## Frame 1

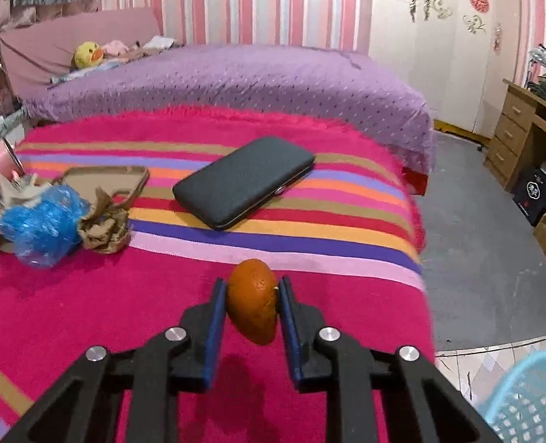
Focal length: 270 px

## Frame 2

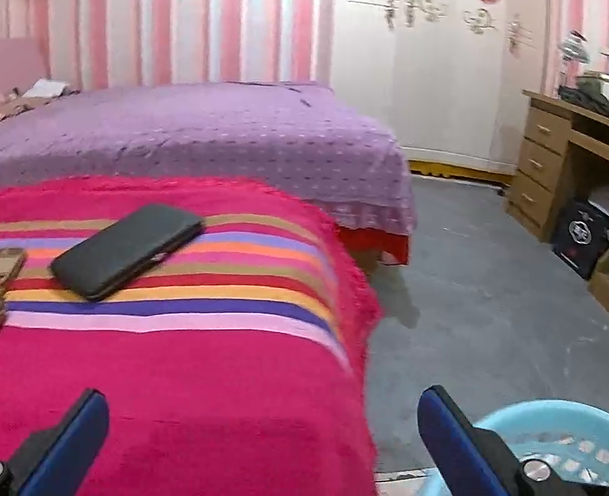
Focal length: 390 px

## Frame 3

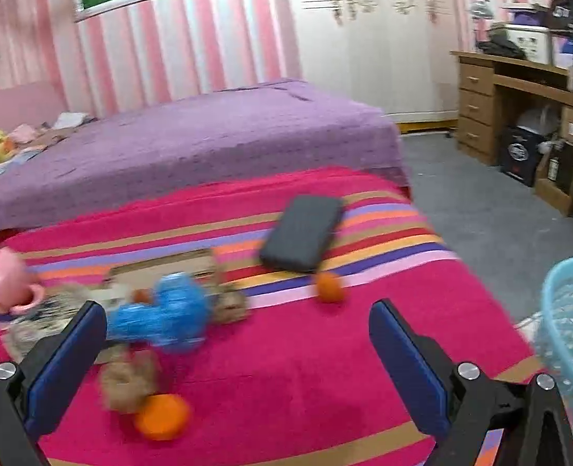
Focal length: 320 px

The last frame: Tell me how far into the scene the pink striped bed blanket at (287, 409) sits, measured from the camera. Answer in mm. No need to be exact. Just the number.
223
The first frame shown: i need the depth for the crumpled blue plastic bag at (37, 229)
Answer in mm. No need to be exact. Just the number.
155
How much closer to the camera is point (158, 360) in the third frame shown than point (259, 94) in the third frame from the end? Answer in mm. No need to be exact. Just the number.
595
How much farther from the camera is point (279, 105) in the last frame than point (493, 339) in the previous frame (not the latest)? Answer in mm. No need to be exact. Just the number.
359
